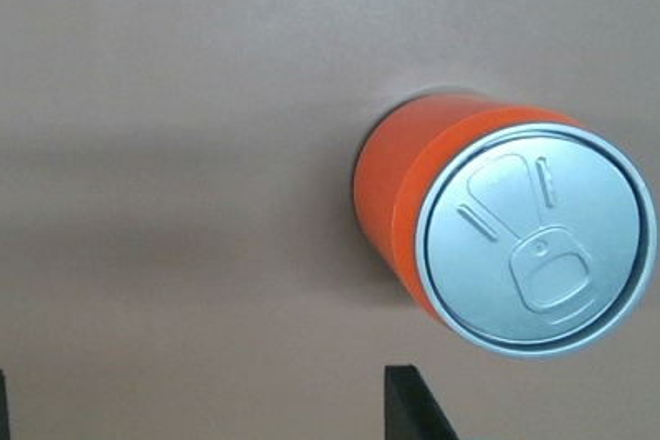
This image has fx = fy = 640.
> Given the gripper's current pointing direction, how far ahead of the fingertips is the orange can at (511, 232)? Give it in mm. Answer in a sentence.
Projected onto the approach axis, the distance from the fingertips to the orange can at (511, 232) comes to 270 millimeters.
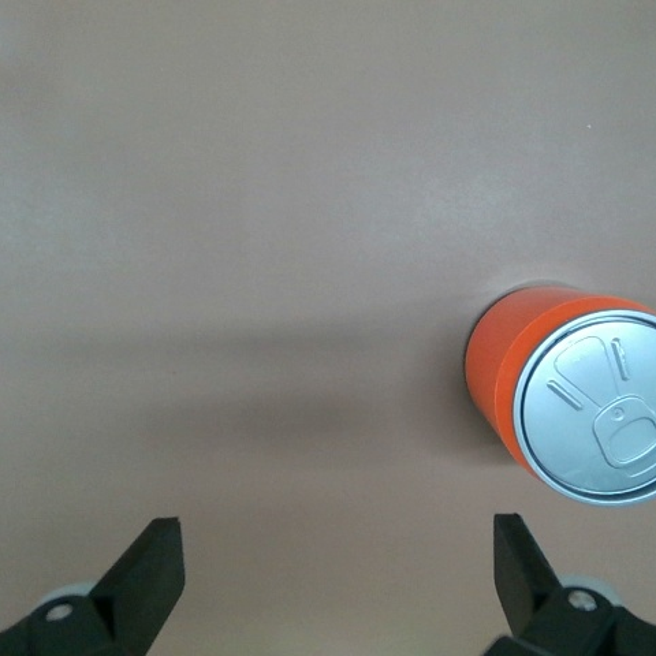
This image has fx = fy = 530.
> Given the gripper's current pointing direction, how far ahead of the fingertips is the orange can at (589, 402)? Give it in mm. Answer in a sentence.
Projected onto the approach axis, the distance from the fingertips to the orange can at (589, 402) comes to 266 millimeters.
